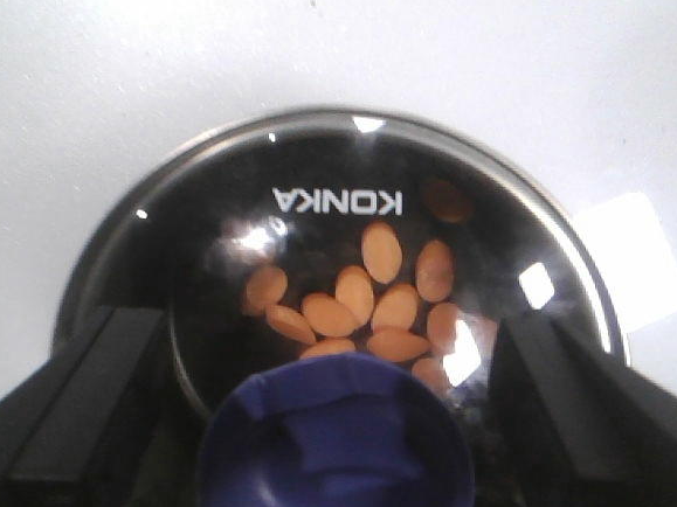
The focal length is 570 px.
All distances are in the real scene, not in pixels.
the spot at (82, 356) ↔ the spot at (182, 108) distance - 17 cm
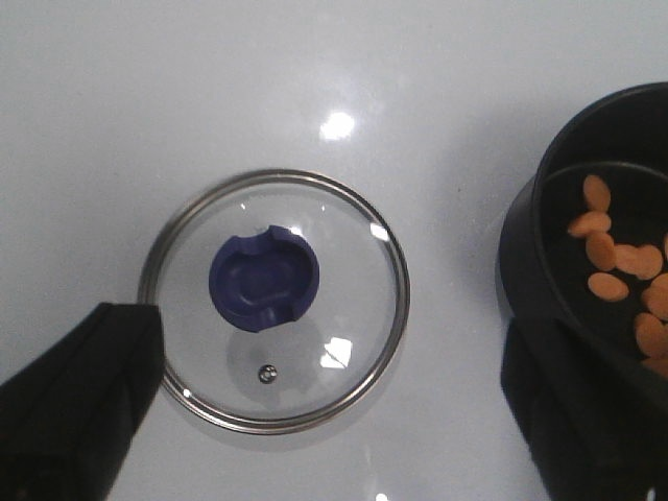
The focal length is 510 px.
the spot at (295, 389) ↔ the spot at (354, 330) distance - 5 cm
